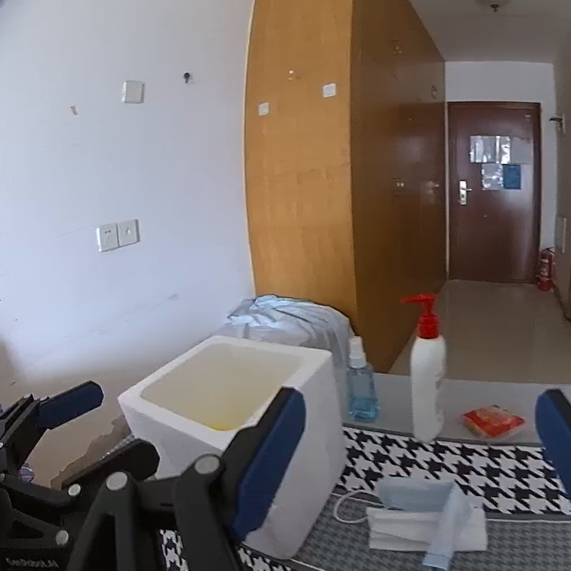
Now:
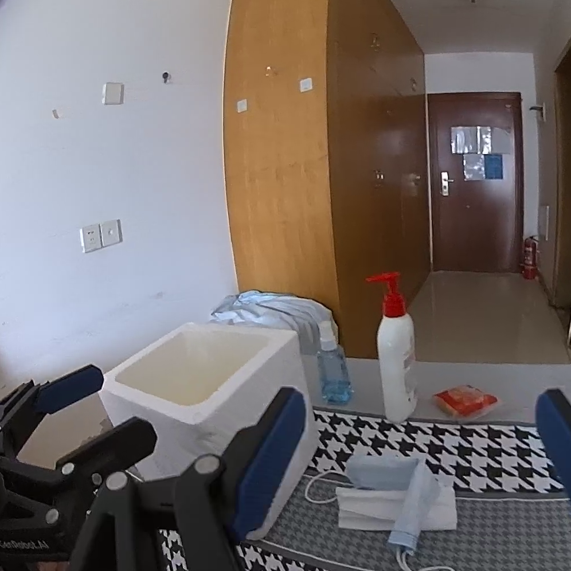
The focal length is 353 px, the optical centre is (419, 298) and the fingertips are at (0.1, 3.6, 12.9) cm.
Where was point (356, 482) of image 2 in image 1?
[387, 502]
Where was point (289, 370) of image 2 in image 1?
[323, 391]
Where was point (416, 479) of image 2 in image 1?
[451, 502]
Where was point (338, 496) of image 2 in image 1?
[369, 516]
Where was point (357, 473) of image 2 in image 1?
[388, 494]
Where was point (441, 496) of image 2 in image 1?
[472, 517]
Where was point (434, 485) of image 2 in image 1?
[465, 507]
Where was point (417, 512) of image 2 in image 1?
[452, 534]
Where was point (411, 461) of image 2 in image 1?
[445, 484]
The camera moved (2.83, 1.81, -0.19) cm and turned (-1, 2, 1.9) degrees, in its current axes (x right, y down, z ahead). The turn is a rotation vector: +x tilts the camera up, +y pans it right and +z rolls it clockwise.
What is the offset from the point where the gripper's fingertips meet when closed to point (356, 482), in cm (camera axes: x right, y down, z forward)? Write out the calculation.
Match in image 1: (387, 502)
Lens distortion: too large to triangulate
Estimated depth ≈ 33.5 cm
Right of the camera ≈ -6.7 cm
Down from the camera ≈ 19.6 cm
Offset = (right, down, depth) − fingertips = (-6.7, 19.6, 33.5) − (0.1, 3.6, 12.9) = (-6.8, 16.0, 20.6) cm
Would the fingertips close on that exact spot? no
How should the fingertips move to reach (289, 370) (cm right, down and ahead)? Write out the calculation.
Match in image 1: (323, 391)
Lens distortion: too large to triangulate
Estimated depth ≈ 34.2 cm
Right of the camera ≈ -13.5 cm
Down from the camera ≈ 7.4 cm
Offset = (right, down, depth) − fingertips = (-13.5, 7.4, 34.2) − (0.1, 3.6, 12.9) = (-13.6, 3.8, 21.3) cm
Would the fingertips close on that exact spot? no
